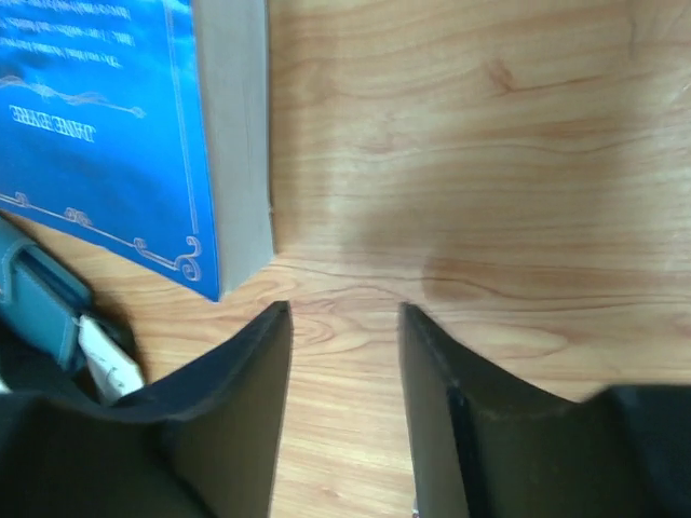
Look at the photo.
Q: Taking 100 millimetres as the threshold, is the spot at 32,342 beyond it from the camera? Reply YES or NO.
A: YES
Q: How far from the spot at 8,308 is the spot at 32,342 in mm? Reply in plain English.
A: It comes to 24 millimetres.
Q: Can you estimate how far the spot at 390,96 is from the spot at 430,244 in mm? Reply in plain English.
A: Just about 46 millimetres.
